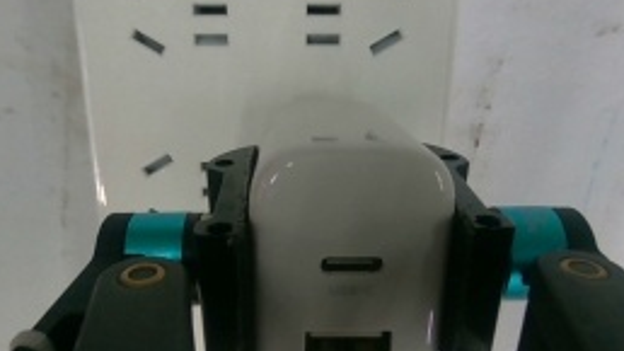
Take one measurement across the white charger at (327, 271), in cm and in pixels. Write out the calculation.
Real span ≈ 3.2 cm
Edges: (257, 271), (443, 271)
Span in pixels = 443 - 257 = 186 px
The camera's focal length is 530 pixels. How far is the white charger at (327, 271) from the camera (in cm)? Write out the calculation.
Distance from the camera = focal length × real span / span in pixels = 530 × 3.2 / 186 = 9.1 cm
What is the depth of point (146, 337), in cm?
6.4
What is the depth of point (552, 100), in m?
0.152
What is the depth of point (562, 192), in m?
0.160
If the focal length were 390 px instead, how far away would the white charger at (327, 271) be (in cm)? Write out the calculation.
Distance from the camera = focal length × real span / span in pixels = 390 × 3.2 / 186 = 6.7 cm
